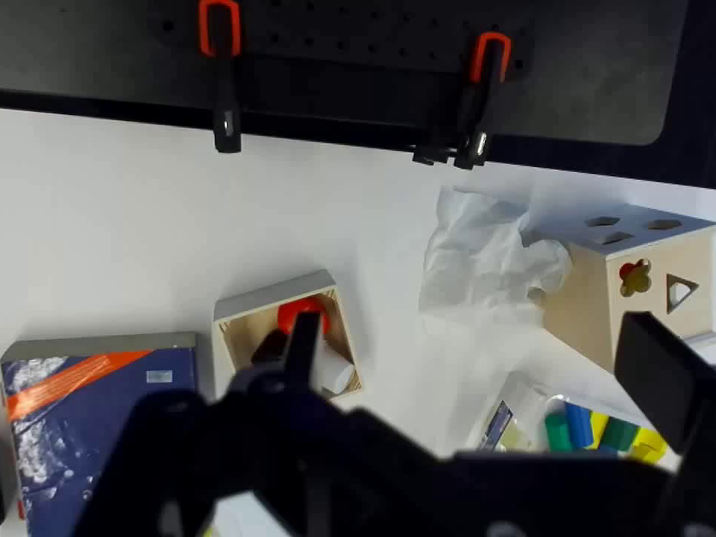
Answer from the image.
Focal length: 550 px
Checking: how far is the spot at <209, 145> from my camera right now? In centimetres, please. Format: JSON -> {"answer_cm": 57.8}
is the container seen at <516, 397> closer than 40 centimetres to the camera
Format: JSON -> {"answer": false}
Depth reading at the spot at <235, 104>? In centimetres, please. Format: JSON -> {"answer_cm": 44.9}
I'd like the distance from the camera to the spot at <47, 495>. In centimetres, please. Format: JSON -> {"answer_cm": 58.5}
